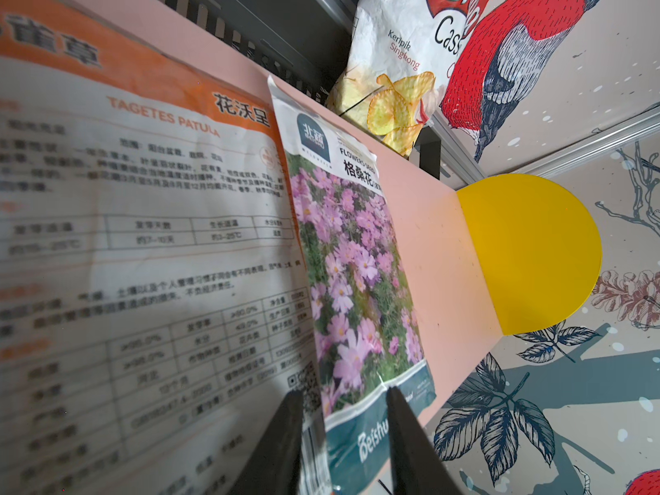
The distance from the camera to the orange-and-white packet @ column 125, row 215 comes out to 0.08m.
The distance from the camera to point column 42, row 148 comes out to 0.07m.
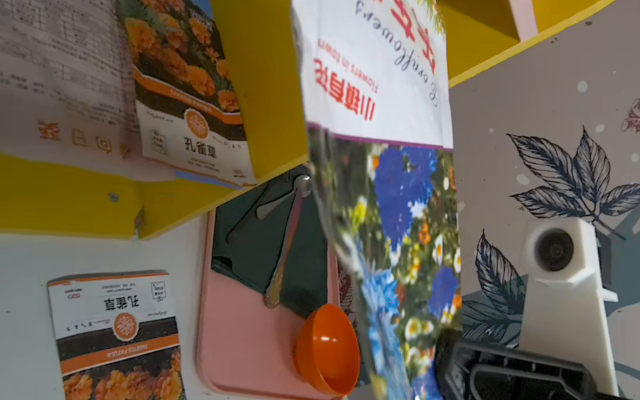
The distance from the camera to the orange bowl @ column 330, row 350 comes out to 0.60m.
The distance from the camera to the pink tray @ column 243, row 350 comes out to 0.52m.
